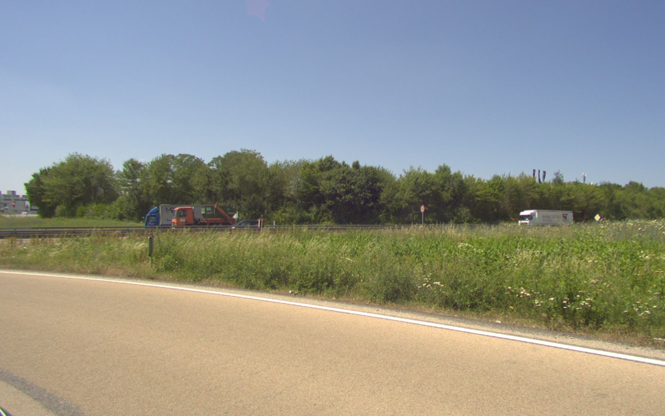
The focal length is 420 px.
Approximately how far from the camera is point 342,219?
79130 mm

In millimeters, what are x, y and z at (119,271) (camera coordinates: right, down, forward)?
(-5786, 1671, 11678)

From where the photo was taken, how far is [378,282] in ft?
24.1

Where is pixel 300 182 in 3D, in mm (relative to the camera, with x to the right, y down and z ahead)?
(-5913, -4527, 79885)

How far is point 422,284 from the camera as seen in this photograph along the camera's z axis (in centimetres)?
748

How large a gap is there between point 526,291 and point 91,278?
9.78m

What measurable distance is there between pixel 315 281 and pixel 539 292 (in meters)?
3.81

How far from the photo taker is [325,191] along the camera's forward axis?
256 feet

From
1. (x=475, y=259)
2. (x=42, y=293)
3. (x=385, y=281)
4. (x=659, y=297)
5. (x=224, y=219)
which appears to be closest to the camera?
(x=659, y=297)

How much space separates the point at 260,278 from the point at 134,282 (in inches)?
128

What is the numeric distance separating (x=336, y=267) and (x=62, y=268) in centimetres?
910

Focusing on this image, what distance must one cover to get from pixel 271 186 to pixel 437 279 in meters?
74.3

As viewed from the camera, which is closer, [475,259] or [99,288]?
[475,259]

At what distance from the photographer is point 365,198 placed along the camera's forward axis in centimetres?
7900

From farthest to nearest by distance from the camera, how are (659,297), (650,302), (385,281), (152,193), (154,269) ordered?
(152,193)
(154,269)
(385,281)
(659,297)
(650,302)

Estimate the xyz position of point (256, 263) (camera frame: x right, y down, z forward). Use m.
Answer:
(-1.72, 1.23, 9.57)

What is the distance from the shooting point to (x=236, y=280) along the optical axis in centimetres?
918

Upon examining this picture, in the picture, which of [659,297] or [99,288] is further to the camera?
[99,288]

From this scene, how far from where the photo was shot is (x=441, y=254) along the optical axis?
951cm

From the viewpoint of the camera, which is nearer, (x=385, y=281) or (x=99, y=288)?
(x=385, y=281)

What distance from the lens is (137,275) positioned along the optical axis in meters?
10.7

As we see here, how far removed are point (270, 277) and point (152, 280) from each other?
3453mm

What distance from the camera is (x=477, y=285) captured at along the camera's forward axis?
635 cm
